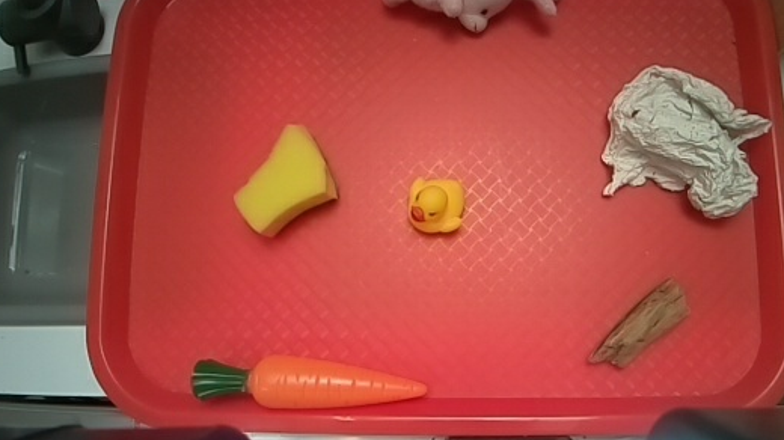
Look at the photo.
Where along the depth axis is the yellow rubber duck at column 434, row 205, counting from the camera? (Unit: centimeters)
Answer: 27.9 cm
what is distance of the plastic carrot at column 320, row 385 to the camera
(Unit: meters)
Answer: 0.270 m
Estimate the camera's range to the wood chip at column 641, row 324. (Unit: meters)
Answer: 0.284 m
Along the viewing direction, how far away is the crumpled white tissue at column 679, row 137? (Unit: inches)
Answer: 10.6 in
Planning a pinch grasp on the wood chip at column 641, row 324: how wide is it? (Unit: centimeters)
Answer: 2.2 cm
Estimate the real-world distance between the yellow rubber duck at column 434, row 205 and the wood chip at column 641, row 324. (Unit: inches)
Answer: 5.4 in
